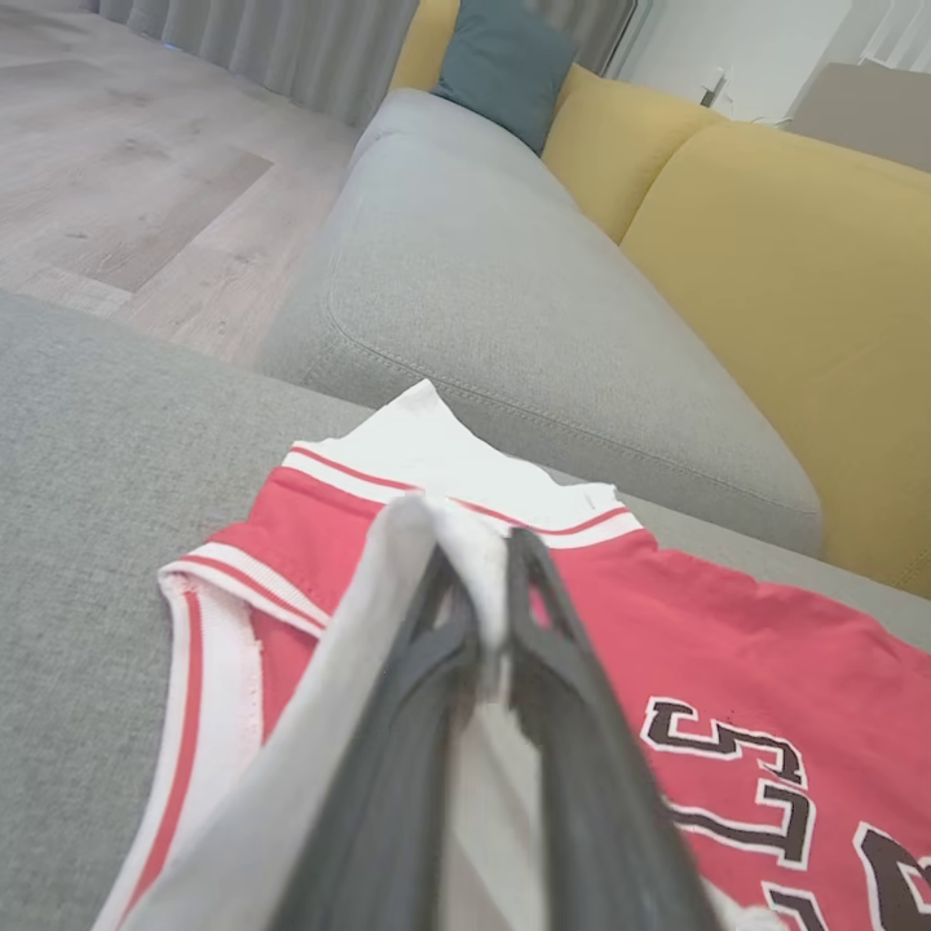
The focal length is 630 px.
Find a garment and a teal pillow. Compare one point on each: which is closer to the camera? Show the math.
Garment: at (886, 803), depth: about 22.2 cm
Teal pillow: at (507, 60), depth: about 227.7 cm
Depths: 22.2 < 227.7
Answer: garment
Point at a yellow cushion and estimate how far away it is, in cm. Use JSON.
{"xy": [622, 127], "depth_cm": 170.6}
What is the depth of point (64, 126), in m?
1.509
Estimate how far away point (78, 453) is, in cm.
21.5
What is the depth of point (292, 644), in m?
0.178
